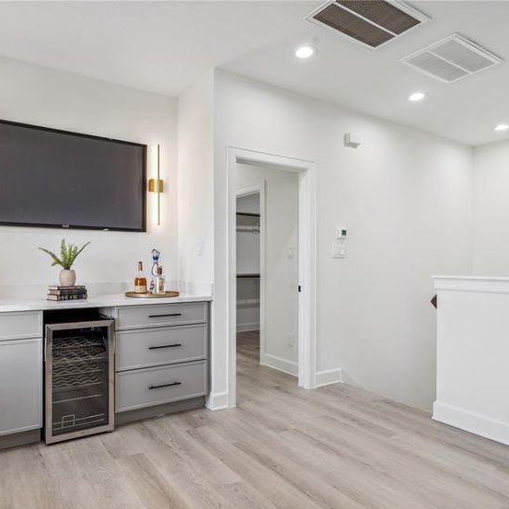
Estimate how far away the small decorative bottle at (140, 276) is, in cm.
319.7
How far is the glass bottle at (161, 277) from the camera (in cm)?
323.2
